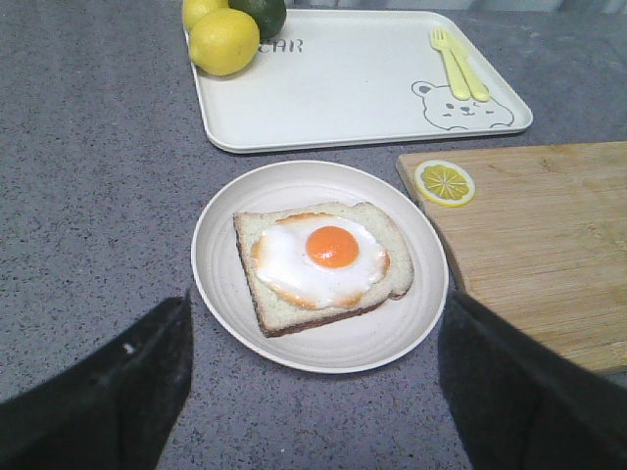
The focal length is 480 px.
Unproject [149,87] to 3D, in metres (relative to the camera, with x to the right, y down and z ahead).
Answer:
(-0.174, -0.133, 0.511)

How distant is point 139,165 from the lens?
1.429 feet

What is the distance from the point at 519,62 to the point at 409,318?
475mm

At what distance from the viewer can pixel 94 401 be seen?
70 mm

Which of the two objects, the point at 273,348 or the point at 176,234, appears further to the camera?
the point at 176,234

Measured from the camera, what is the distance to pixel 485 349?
0.088 m

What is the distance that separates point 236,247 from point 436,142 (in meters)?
0.265

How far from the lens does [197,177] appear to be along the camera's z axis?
43.7 cm

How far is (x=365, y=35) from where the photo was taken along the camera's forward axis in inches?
26.01

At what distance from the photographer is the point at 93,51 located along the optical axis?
53.8cm

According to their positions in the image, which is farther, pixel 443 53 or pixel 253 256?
pixel 443 53

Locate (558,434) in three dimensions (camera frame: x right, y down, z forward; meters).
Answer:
(0.036, 0.032, 0.071)

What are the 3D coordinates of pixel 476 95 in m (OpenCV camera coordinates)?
(0.200, -0.145, 0.594)

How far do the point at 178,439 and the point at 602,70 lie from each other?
72.0cm

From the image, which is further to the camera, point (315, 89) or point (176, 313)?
point (315, 89)

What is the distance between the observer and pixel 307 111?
52.7 centimetres

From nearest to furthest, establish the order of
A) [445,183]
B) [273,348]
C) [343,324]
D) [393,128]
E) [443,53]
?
[273,348]
[343,324]
[445,183]
[393,128]
[443,53]

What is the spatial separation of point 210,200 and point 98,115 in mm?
153

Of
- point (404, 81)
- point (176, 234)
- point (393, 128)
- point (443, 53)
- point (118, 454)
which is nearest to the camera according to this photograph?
point (118, 454)

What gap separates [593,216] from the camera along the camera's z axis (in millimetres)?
472

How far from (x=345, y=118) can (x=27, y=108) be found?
0.316 metres

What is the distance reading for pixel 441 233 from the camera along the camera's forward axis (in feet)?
1.388

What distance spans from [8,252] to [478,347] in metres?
0.372
